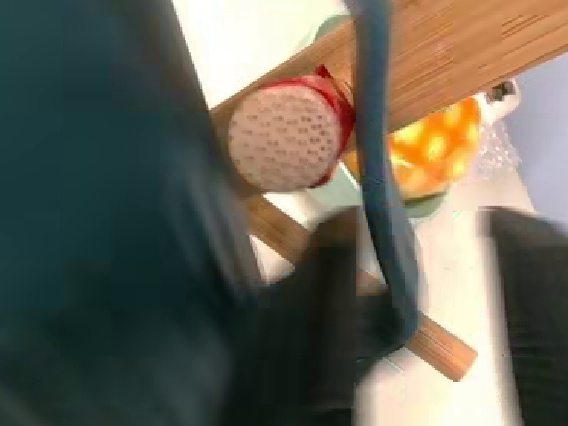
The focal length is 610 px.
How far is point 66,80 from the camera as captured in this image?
0.248 ft

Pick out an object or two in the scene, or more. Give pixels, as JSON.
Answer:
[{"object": "red-tipped peg", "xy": [283, 132]}]

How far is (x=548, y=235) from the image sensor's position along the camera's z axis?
0.081 metres

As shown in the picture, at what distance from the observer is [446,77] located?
0.107m

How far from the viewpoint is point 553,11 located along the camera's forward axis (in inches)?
3.72

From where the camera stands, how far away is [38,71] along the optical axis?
0.073 metres

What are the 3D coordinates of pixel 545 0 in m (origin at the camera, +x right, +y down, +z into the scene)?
(0.043, -0.035, 0.094)

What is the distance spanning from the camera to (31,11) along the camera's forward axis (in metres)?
0.070

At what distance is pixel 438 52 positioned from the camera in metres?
0.106

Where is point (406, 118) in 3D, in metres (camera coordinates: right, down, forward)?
(0.024, -0.018, 0.115)

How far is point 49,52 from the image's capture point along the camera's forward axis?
73 millimetres
